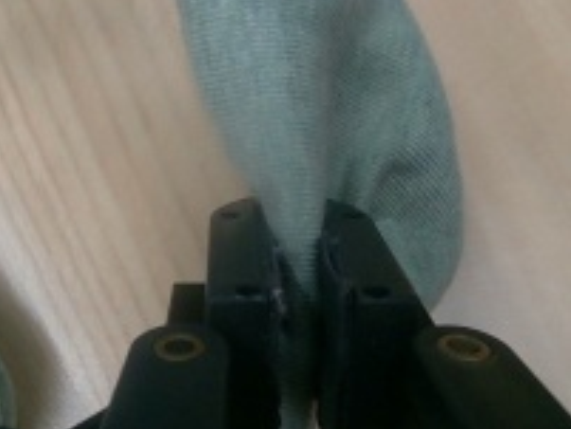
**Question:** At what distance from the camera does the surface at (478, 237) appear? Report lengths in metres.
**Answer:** 0.170 metres.

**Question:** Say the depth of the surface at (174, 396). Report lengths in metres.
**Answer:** 0.063 metres.

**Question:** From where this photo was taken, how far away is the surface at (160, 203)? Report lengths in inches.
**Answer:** 6.0 inches.

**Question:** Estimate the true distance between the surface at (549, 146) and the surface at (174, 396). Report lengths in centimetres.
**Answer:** 14.6 centimetres.

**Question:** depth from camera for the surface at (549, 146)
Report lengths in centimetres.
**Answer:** 17.7 centimetres.

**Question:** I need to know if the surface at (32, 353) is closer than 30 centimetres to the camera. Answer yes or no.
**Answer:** Yes.

